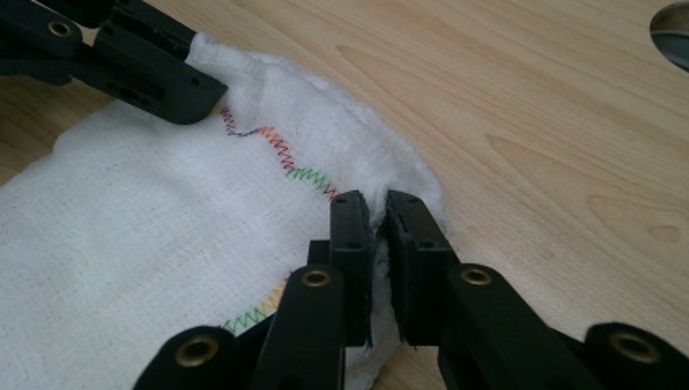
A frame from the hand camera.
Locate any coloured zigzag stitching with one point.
(280, 150)
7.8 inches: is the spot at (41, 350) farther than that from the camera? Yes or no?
No
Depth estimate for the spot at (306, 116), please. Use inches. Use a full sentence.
The camera sees the spot at (306, 116) at a depth of 4.3 inches.
